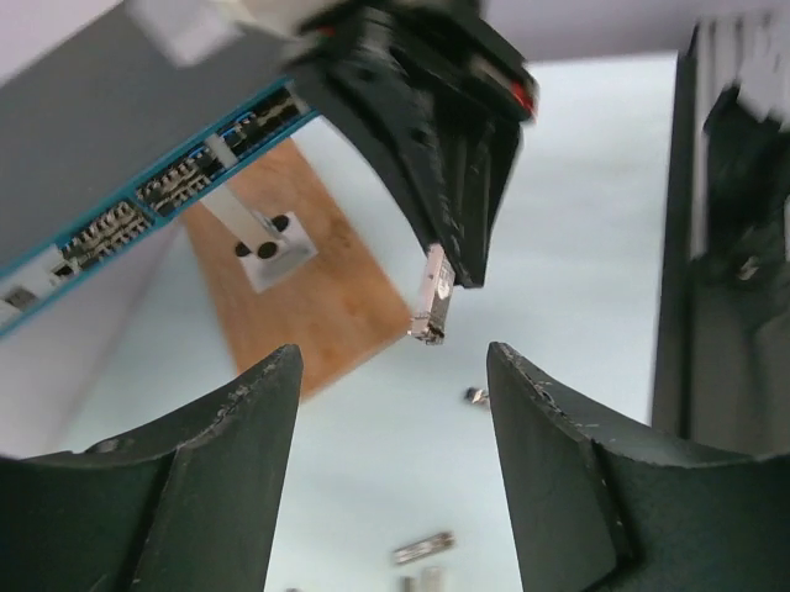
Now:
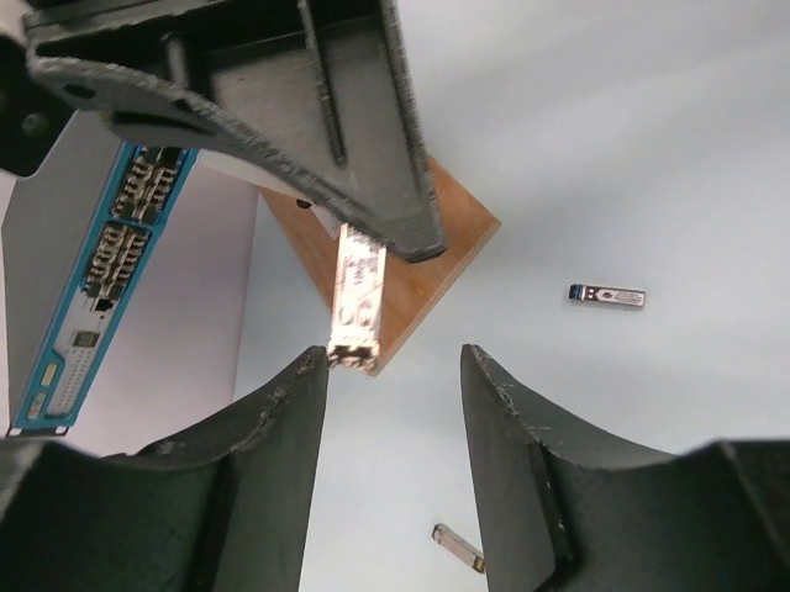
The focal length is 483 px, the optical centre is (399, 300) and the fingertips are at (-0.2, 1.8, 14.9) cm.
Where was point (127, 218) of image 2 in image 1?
[144, 204]
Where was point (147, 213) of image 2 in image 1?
[166, 205]
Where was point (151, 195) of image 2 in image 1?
[178, 192]
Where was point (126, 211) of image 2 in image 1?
[149, 197]
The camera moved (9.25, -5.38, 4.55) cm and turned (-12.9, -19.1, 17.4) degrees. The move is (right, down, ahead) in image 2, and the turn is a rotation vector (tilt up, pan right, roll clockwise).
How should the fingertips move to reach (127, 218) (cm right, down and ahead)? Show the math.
Match in image 1: (144, 204)
Lens distortion: small
Corrected for the turn = (144, 204) rotated by (12.9, 19.1, -17.4) degrees = (285, 158)
Shift in x = 285 − 127 = 158 px
Pixels from centre = 285 − 399 = -114 px
Depth = (focal length × move right − pixels from centre × move ahead) ÷ shift = (483 × 9.25 − (-114) × 4.55) ÷ 158 = (4467.75 − (-518.7)) ÷ 158 = 4986.45 ÷ 158 = 31.6 cm
Right of the camera = (x − centre x) × depth ÷ focal length = (127 − 399) × 31.6 ÷ 483 = -17.8 cm
Down from the camera = (y − centre y) × depth ÷ focal length = (218 − 300) × 31.6 ÷ 483 = -5.4 cm
From the fingertips = (right, down, depth) − fingertips = (-17.8, -5.4, 31.6) − (-0.2, 1.8, 14.9) = (-17.6, -7.2, 16.7) cm
Is that point where the fingertips would close? no
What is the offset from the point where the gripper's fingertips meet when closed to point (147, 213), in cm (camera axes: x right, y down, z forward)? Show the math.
Match in image 1: (166, 205)
Lens distortion: small
Corrected for the turn = (166, 205) rotated by (12.9, 19.1, -17.4) degrees = (302, 151)
Shift in x = 302 − 147 = 155 px
Pixels from centre = 302 − 399 = -97 px
Depth = (focal length × move right − pixels from centre × move ahead) ÷ shift = (483 × 9.25 − (-97) × 4.55) ÷ 155 = (4467.75 − (-441.35)) ÷ 155 = 4909.1 ÷ 155 = 31.7 cm
Right of the camera ≈ -16.7 cm
Down from the camera ≈ -5.7 cm
From the fingertips = (right, down, depth) − fingertips = (-16.7, -5.7, 31.7) − (-0.2, 1.8, 14.9) = (-16.5, -7.5, 16.8) cm
Is that point where the fingertips would close? no
